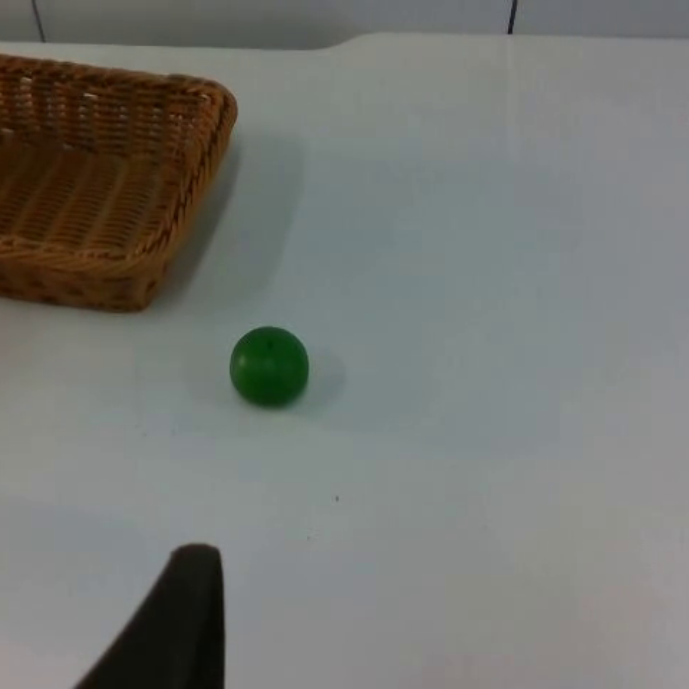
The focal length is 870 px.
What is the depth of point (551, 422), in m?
0.460
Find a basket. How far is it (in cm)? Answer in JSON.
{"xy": [46, 180], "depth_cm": 60.3}
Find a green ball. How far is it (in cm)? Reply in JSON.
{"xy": [269, 362], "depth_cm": 45.5}
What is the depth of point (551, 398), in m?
0.471
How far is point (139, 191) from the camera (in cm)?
58.9
